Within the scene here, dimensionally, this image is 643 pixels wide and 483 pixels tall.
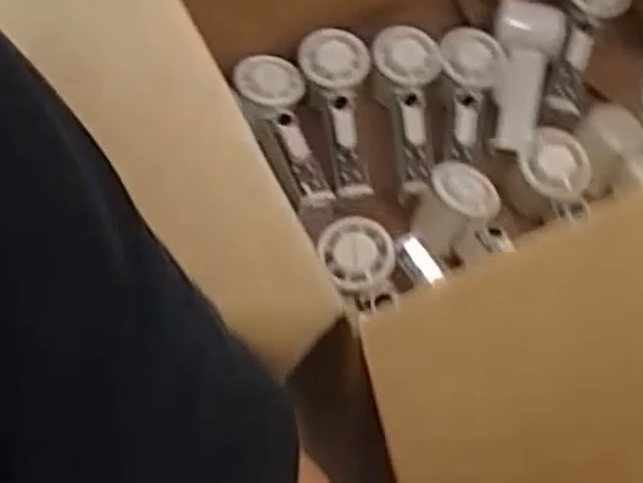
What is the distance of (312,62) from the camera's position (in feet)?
2.455

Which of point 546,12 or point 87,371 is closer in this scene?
point 87,371

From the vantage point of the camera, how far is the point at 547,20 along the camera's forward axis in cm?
79.3

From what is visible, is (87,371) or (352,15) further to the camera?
(352,15)

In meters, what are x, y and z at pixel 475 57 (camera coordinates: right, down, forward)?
(0.140, -0.166, 0.762)

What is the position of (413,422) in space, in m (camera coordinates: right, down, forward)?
(0.040, 0.077, 0.367)

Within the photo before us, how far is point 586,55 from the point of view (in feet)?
2.576

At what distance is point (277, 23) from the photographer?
813 mm

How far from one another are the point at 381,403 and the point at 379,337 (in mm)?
36

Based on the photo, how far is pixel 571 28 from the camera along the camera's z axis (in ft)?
2.574

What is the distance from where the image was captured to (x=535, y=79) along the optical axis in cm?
78.8

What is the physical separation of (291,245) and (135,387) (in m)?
0.081

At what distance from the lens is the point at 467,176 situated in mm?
689

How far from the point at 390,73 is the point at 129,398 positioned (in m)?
0.481

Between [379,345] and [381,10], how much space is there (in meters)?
0.550

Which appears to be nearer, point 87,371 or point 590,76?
point 87,371

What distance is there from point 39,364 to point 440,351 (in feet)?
0.513

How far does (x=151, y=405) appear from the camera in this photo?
0.348 meters

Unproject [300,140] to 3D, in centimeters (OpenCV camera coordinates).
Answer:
(-1.7, -8.6, 73.1)

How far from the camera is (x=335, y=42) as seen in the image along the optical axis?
74.9cm

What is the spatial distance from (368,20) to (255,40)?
110 mm
